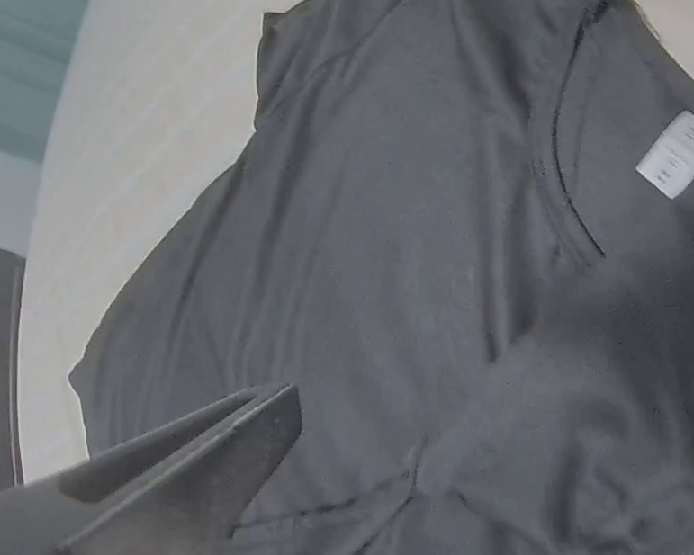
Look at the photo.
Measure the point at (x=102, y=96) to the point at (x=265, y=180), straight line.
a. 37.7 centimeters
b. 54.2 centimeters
b
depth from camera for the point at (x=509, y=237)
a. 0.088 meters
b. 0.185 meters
b
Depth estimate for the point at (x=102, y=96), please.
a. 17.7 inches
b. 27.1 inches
b
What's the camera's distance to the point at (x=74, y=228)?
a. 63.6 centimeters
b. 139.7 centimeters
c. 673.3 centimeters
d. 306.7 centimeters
a
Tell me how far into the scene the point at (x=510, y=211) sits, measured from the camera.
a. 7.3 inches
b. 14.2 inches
a
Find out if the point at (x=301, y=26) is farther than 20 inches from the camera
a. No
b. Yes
a
